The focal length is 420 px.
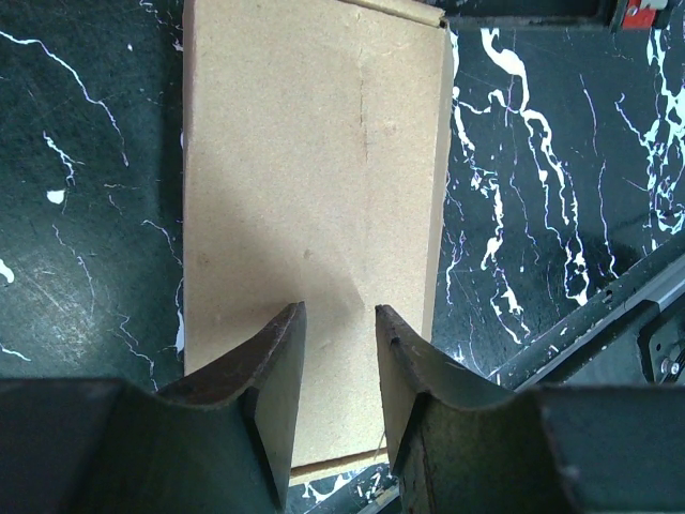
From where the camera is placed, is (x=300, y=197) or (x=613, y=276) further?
(x=613, y=276)

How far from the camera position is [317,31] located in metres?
0.137

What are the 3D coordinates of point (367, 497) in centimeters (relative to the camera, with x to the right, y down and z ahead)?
(1.5, 14.8, 26.0)

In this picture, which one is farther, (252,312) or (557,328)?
(557,328)

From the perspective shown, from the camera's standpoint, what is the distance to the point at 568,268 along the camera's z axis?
0.282 metres

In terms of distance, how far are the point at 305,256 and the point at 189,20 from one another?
83 millimetres

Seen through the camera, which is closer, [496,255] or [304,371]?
[304,371]

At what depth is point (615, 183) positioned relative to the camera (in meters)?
0.289

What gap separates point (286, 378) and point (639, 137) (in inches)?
12.19

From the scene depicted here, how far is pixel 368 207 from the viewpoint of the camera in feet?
0.509

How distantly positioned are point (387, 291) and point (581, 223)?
7.39 inches

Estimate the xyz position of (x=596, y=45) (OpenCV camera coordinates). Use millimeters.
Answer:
(160, -136, 261)

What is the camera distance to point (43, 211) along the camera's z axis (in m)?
0.156

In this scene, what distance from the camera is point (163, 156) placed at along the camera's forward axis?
0.558 feet

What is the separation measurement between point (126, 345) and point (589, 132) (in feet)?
0.967

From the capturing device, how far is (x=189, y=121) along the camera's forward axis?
5.06 inches

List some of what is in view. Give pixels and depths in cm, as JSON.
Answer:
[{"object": "paper box", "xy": [310, 182], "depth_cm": 14.5}]

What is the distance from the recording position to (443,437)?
58 millimetres
